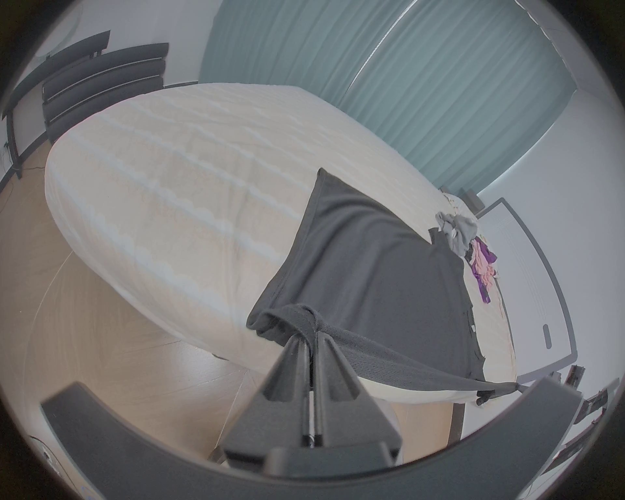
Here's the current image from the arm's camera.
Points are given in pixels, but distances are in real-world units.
[INFO] est. distance point (333, 308) to point (290, 261): 3.0 inches
[INFO] closer one (point (407, 166), point (333, 308)): Point (333, 308)
[INFO] depth at point (302, 266): 8.0 inches
[INFO] line length point (237, 275) to point (257, 134): 12.6 inches
[INFO] distance from camera to point (257, 134): 12.4 inches
[INFO] range point (302, 266) to point (259, 153): 9.2 inches
